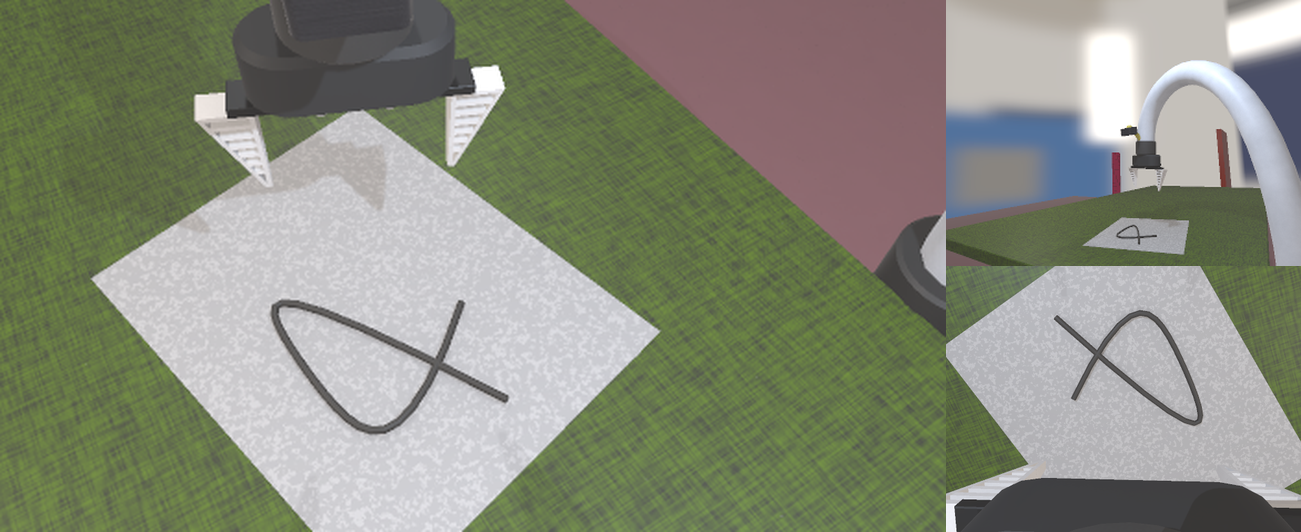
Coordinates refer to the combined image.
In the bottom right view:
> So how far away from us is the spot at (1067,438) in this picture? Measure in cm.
29.7cm
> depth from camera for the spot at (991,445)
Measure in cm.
29.7cm
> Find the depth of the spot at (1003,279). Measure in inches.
10.6in
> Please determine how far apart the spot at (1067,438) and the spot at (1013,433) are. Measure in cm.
5.7cm
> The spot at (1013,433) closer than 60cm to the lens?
yes
